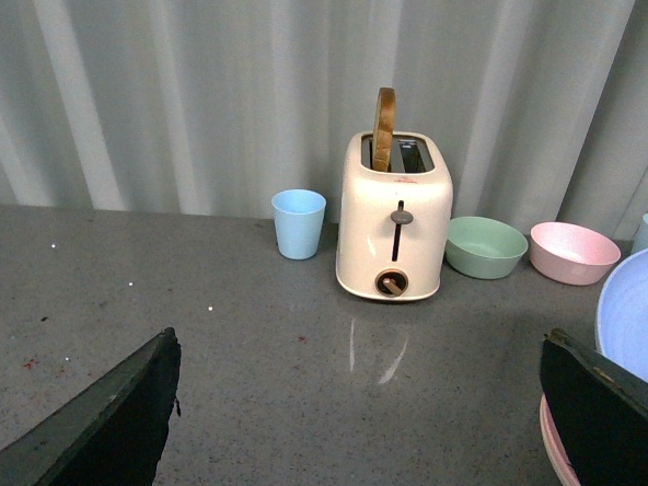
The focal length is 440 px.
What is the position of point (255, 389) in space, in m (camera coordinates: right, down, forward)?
(-0.069, 0.148, 0.437)

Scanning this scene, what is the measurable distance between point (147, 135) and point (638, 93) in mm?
734

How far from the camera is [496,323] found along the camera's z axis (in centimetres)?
53.8

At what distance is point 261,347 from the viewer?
1.606ft

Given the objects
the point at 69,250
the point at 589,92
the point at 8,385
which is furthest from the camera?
the point at 69,250

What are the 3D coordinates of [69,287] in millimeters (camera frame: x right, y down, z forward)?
(-339, 59, 573)

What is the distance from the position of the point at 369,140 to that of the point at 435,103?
132 millimetres

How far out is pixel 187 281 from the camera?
1.939 ft

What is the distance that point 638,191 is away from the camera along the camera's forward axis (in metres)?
0.68

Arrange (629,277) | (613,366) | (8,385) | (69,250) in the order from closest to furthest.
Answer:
1. (613,366)
2. (629,277)
3. (8,385)
4. (69,250)

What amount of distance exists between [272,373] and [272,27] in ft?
1.48

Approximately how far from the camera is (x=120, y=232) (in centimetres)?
70.6

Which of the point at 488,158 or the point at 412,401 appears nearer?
the point at 412,401

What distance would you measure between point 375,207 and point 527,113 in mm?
331

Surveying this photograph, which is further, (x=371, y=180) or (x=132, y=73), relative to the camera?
(x=132, y=73)

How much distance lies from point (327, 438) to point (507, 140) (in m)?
0.52

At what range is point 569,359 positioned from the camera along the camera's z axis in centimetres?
8.8

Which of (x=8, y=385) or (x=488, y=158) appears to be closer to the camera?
(x=8, y=385)

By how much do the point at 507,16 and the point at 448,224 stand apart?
0.28 metres

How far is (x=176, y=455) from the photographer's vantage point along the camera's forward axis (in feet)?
1.22

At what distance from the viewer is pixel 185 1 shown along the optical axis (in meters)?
0.59

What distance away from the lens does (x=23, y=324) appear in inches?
19.96

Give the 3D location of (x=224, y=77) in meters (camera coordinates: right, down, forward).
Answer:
(-0.150, -0.251, 0.662)
